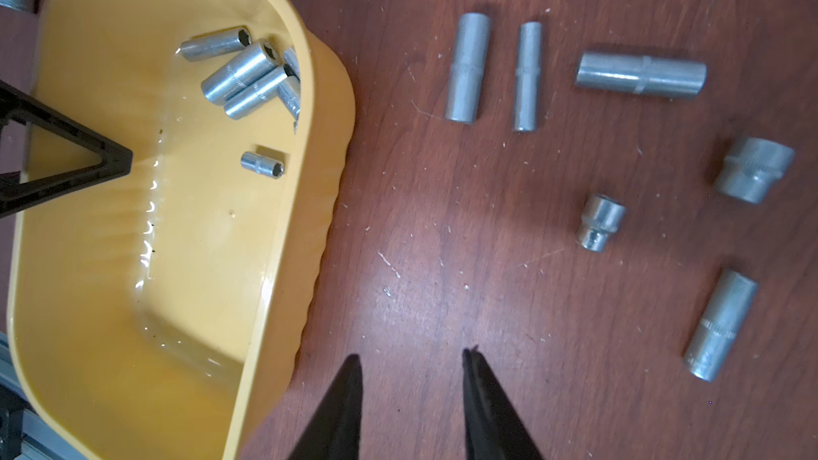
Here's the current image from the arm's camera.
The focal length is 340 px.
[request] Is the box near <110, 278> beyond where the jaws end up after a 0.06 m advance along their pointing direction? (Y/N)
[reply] Y
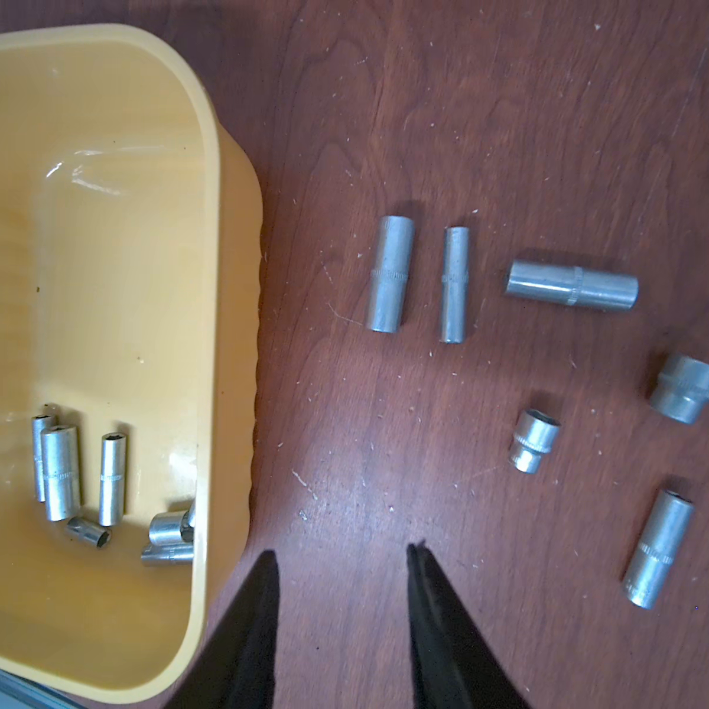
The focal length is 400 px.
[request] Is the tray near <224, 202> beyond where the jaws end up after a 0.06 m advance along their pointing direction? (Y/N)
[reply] Y
